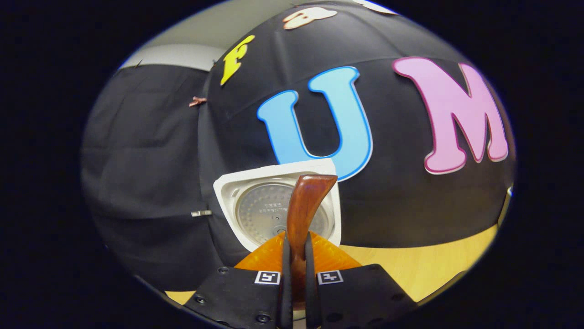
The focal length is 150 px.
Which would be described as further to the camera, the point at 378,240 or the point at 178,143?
the point at 178,143

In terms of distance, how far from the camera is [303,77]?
0.30 metres

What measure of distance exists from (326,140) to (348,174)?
0.10 meters

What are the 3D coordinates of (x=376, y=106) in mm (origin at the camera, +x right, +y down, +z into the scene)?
(166, -144, 239)

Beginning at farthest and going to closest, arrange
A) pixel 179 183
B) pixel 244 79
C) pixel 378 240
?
pixel 179 183
pixel 244 79
pixel 378 240

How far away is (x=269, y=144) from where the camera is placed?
401 millimetres

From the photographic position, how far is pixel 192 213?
21.47 inches

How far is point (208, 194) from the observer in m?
0.61

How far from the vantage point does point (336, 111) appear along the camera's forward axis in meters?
0.28

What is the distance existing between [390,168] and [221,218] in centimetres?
66.2

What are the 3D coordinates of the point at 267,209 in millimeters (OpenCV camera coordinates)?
(-43, 74, 223)

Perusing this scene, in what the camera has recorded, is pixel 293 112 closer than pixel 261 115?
Yes

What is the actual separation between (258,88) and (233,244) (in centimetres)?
69.5

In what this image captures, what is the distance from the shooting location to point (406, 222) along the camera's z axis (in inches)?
10.50

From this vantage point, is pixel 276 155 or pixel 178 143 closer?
pixel 276 155

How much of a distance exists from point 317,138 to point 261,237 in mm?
264

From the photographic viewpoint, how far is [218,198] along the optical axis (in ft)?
0.73

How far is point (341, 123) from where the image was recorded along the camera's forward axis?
0.29 m

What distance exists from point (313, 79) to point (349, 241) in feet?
1.70

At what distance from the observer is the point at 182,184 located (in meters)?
0.55

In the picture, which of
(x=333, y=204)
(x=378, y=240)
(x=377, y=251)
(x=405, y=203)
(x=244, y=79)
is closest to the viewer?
(x=333, y=204)

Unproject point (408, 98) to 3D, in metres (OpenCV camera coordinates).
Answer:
(0.228, -0.162, 0.193)

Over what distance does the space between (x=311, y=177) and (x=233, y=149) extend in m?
0.49
